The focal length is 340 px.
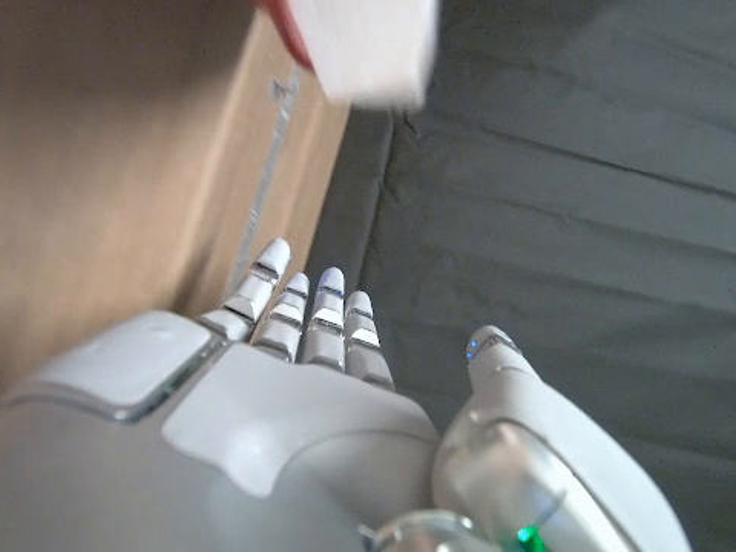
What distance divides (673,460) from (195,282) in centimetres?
70.3

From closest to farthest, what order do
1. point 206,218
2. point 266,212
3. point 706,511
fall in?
point 206,218 → point 266,212 → point 706,511

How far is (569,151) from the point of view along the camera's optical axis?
54.4cm

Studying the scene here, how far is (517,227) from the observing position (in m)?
0.536

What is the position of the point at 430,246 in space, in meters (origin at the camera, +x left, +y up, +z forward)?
(-0.094, 0.042, 0.532)

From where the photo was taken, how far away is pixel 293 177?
0.300 meters

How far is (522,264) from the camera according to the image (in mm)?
533

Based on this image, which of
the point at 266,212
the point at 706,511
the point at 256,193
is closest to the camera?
the point at 256,193

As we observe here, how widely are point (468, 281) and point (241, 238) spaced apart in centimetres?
39.2

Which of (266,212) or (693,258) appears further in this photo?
(693,258)

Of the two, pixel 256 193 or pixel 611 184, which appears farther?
pixel 611 184

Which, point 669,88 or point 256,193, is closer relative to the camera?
point 256,193

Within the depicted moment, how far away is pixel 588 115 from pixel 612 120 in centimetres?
3.8

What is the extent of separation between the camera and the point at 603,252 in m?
0.537

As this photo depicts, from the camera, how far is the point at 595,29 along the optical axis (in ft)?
1.817

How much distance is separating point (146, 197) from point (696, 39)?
78.8cm

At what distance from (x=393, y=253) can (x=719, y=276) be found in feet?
1.623

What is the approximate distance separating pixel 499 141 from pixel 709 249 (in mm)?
350

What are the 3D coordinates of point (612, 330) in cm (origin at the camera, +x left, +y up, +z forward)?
(-37.0, -7.7, 53.2)

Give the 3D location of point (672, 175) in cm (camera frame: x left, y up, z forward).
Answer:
(-46.2, 14.0, 54.4)

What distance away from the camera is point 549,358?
1.731ft

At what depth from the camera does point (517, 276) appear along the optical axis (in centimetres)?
53.2

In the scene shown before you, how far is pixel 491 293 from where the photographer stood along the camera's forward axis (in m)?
0.530
